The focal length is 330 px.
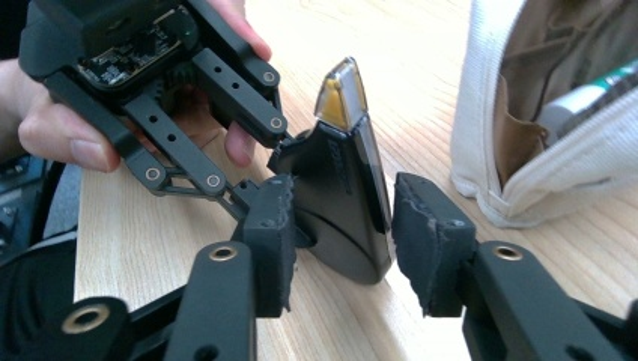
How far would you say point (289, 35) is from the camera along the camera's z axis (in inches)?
12.42

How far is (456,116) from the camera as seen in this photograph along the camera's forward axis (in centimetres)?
14.3

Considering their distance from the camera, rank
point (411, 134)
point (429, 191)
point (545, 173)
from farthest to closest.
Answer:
point (411, 134), point (545, 173), point (429, 191)

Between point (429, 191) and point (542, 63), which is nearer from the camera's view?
point (429, 191)

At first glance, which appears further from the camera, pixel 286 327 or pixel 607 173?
pixel 286 327

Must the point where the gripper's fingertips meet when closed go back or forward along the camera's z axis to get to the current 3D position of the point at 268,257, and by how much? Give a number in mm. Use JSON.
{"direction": "back", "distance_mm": 42}

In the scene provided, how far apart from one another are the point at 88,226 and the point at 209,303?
0.180 m

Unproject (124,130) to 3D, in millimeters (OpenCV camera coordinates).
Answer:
(-76, -20, 128)

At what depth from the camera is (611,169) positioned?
9.5 centimetres

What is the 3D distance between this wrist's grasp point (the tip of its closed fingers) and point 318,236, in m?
0.025

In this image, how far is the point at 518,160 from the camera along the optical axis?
12.3cm

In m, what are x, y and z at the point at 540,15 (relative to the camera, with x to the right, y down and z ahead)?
(0.088, -0.065, 0.128)

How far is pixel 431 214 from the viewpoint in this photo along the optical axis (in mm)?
76

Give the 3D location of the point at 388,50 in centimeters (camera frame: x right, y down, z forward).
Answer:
(5.9, -10.8, 26.9)

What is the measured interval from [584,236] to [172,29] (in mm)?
202

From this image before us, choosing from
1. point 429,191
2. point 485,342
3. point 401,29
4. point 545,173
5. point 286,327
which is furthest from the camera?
point 401,29

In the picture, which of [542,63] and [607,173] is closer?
[607,173]

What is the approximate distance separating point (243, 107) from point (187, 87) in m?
0.049

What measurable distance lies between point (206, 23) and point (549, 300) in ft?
0.516

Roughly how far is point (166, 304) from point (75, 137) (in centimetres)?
10.0

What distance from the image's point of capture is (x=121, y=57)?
130mm

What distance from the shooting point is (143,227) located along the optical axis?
18.4cm

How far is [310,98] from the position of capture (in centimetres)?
24.1

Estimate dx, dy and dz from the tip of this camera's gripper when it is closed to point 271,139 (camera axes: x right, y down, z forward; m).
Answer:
(-0.030, -0.027, 0.037)

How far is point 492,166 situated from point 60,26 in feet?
0.560

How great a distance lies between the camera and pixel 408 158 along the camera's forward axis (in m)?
0.187

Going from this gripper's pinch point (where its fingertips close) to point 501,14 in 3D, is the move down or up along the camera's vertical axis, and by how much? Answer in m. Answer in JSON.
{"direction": "up", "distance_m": 0.064}
